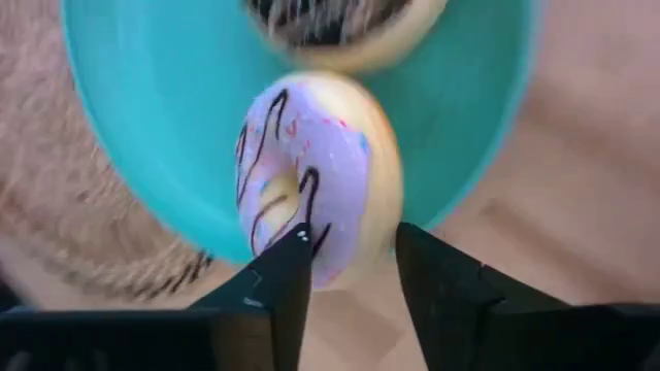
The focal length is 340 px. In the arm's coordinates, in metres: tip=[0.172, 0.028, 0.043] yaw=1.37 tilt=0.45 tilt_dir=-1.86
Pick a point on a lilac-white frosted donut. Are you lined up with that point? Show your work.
Lilac-white frosted donut: pixel (308, 191)
Spot straight below the gripper: (359, 240)
Gap right in the image: about -0.011 m
Gap up in the image: about 0.019 m
Image right, in the arm's axes = (cos(yaw), sin(yaw)) = (cos(1.37), sin(1.37)) = (0.199, 0.980)
Image up, in the arm's axes = (-sin(yaw), cos(yaw)) = (-0.980, 0.199)
Move = gap right * image right + gap up * image up = -0.011 * (0.199, 0.980) + 0.019 * (-0.980, 0.199) = (-0.021, -0.007) m
Goal = tip + move = (0.172, 0.028) + (-0.021, -0.007) = (0.151, 0.021) m
Length of the move = sqrt((-0.021)^2 + (-0.007)^2) = 0.022 m
Lined up (within 0.02 m)? 0.022 >= 0.02, so no
